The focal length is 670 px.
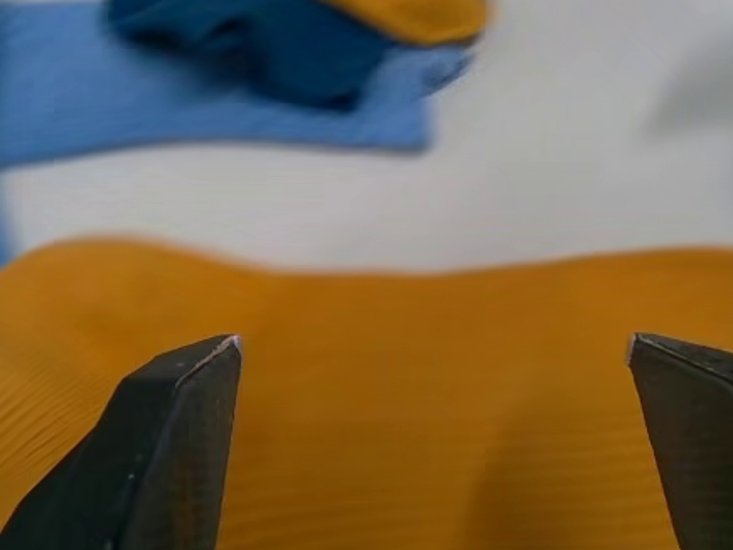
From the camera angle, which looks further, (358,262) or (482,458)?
(358,262)

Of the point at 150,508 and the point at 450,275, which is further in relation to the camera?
the point at 450,275

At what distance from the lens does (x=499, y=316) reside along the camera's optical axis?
159 millimetres

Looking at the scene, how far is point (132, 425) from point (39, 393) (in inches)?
2.48

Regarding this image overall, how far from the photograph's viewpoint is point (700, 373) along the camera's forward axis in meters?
0.081

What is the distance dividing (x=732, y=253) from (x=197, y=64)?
0.163 m

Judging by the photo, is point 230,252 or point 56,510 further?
point 230,252

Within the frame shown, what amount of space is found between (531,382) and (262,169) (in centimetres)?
9.4

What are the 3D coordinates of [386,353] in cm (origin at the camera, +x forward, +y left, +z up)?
(15.0, -0.5, -1.8)

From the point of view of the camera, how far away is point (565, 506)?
13.0 centimetres

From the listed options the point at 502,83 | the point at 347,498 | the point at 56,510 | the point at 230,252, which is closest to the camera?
the point at 56,510

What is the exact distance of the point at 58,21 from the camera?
21.6cm

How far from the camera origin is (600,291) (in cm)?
16.7

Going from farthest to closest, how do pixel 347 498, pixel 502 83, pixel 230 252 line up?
pixel 502 83 → pixel 230 252 → pixel 347 498

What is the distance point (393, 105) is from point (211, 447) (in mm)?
144

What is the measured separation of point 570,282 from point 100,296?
0.112m

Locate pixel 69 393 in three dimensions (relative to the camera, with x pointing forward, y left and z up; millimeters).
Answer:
(125, 56, -22)

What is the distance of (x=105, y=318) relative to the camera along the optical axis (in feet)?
0.468

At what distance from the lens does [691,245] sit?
0.190m

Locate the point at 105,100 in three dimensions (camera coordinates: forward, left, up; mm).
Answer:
(192, 75, 50)

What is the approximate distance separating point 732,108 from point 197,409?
0.789ft

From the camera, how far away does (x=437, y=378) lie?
0.146 m

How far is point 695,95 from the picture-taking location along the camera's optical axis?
24.8 cm
